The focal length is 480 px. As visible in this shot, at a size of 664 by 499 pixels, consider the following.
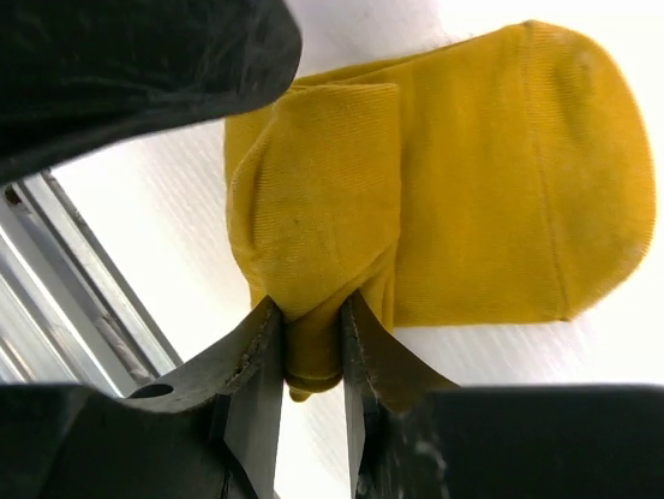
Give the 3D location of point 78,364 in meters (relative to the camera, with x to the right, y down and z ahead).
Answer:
(-0.114, 0.052, 0.212)

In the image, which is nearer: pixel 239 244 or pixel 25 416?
pixel 25 416

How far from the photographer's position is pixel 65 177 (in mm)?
183

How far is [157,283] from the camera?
0.183m

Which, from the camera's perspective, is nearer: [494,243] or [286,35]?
[286,35]

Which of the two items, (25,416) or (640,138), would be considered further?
(640,138)

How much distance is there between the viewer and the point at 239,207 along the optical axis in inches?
4.53

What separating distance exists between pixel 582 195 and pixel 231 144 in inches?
3.75

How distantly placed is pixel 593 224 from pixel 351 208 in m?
0.064

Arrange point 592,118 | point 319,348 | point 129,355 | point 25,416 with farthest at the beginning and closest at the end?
1. point 129,355
2. point 592,118
3. point 319,348
4. point 25,416

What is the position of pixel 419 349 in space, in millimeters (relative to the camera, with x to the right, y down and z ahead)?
(29, 33, 158)

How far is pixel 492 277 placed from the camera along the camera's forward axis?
0.439ft

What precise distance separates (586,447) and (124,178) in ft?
0.577

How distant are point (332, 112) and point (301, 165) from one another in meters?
0.014

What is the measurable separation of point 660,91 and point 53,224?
0.215 metres

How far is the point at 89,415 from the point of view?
0.034m

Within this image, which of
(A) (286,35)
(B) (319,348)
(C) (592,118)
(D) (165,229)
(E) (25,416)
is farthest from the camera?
(D) (165,229)

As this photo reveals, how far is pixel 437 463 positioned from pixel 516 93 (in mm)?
112

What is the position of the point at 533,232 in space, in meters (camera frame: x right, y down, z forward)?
(0.054, -0.005, 0.127)

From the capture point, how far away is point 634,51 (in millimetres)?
117

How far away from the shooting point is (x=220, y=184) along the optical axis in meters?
0.163

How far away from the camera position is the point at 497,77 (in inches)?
4.80

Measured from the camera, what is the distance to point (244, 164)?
11.4 cm
